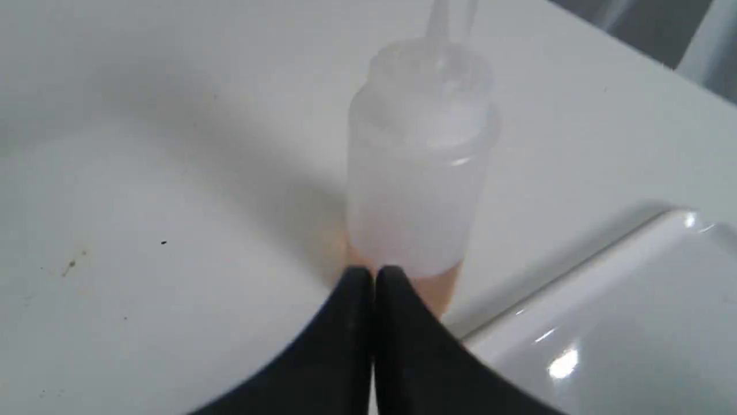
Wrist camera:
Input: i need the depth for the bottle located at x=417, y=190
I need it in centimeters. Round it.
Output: 25 centimeters
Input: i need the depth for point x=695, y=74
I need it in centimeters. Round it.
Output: 89 centimeters
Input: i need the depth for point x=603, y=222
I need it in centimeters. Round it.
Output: 42 centimeters
